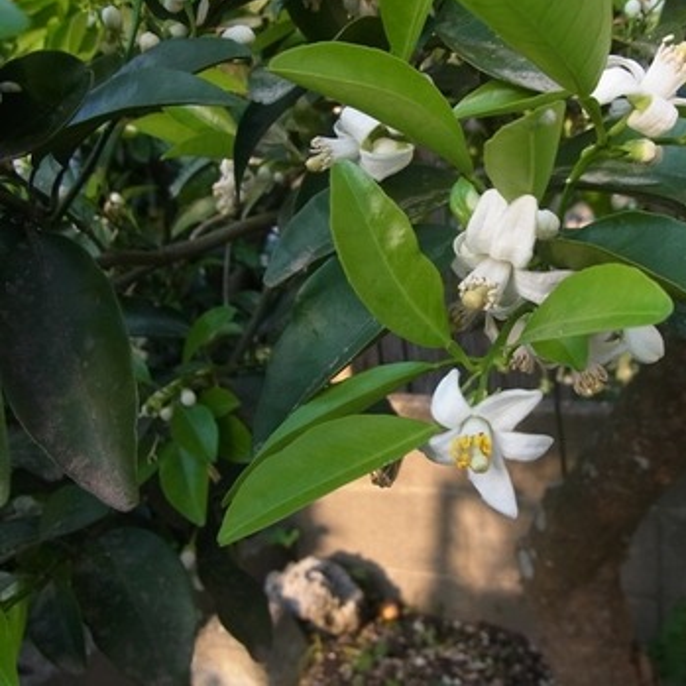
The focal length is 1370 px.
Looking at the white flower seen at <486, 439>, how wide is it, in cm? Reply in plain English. The real width of the white flower seen at <486, 439> is roughly 3.5 centimetres.
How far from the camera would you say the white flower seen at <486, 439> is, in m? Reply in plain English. The white flower seen at <486, 439> lies at roughly 0.410 metres from the camera.
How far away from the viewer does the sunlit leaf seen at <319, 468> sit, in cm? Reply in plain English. In camera coordinates, the sunlit leaf seen at <319, 468> has a depth of 38.1 centimetres.
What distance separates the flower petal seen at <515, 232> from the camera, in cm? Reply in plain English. Looking through the camera, the flower petal seen at <515, 232> is about 39.6 centimetres away.
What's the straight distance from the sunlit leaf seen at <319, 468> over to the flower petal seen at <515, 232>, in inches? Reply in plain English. The flower petal seen at <515, 232> lies at a distance from the sunlit leaf seen at <319, 468> of about 3.5 inches.
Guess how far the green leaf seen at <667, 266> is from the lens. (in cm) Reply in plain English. The camera is separated from the green leaf seen at <667, 266> by 41.9 centimetres.
